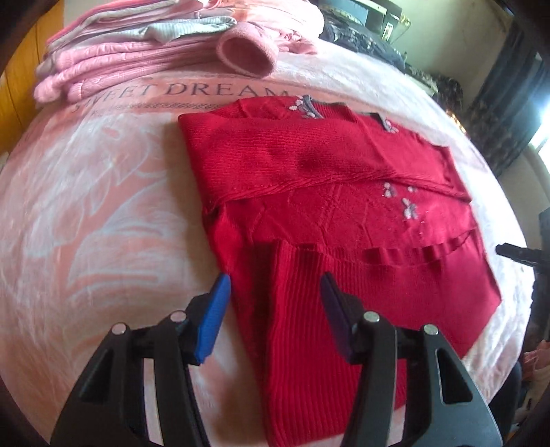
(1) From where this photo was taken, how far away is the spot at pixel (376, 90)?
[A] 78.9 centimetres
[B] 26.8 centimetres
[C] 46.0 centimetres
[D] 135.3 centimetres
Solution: C
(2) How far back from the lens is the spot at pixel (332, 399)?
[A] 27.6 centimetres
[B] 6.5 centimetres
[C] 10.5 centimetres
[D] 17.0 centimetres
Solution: C
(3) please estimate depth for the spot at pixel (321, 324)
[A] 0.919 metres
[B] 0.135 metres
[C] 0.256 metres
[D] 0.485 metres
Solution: B
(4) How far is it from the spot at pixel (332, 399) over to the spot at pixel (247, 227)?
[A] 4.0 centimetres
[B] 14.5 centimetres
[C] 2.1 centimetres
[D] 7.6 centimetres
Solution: B
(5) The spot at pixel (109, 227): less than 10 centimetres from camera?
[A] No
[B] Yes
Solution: A
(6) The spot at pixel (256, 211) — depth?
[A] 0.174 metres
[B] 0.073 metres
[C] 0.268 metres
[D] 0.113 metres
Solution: A
